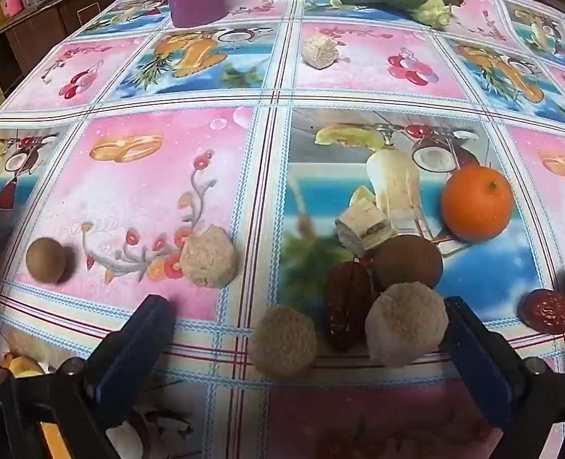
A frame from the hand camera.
Where along the depth axis is the orange near x=477, y=202, counting from the camera?
1) 107 millimetres 2) 69 millimetres 3) 44 millimetres 4) 168 millimetres

1) 107 millimetres

Where along the depth axis is pixel x=479, y=435, counting from the camera?
1) 81 millimetres 2) 38 millimetres 3) 55 millimetres 4) 119 millimetres

1) 81 millimetres

How far back from the lens is pixel x=379, y=222?
1) 215 millimetres 2) 108 millimetres

2) 108 millimetres

I want the one farther from the camera, pixel x=240, y=142 or pixel x=377, y=200.
1) pixel x=377, y=200 2) pixel x=240, y=142

2) pixel x=240, y=142

Pixel x=73, y=355 closer than 69 millimetres to the lens?
1) No 2) Yes

1) No

What's the depth of pixel x=385, y=301 in this frame?
1) 60 millimetres 2) 203 millimetres 3) 135 millimetres 4) 90 millimetres

4) 90 millimetres

What's the spatial distance between pixel x=479, y=435 and the orange near x=477, y=202?
1) 178 millimetres 2) 93 millimetres 3) 48 millimetres 4) 25 millimetres

2) 93 millimetres

